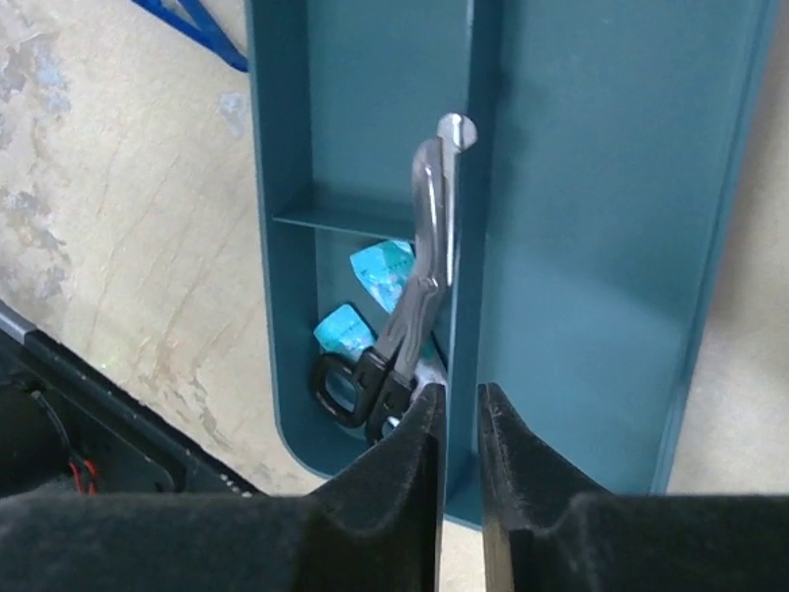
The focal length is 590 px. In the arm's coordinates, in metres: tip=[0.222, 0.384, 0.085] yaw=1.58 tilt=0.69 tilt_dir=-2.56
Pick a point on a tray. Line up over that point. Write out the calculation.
Tray: at (601, 87)
Going straight down, the gripper lands at: (545, 317)
Error right in the image ≈ 0.016 m
Error up in the image ≈ 0.077 m
Image right, in the arm's axes = (cos(yaw), sin(yaw)) = (cos(1.58), sin(1.58)) = (-0.009, 1.000)
Image up, in the arm's axes = (-sin(yaw), cos(yaw)) = (-1.000, -0.009)
Move = error right × image right + error up × image up = 0.016 × (-0.009, 1.000) + 0.077 × (-1.000, -0.009) = (-0.077, 0.015) m
New position = tip + move = (0.222, 0.384) + (-0.077, 0.015) = (0.145, 0.399) m
Distance to move = √((-0.077)² + 0.015²) = 0.078 m
Lined up before moving (within 0.02 m)? 0.078 ≥ 0.02, so no
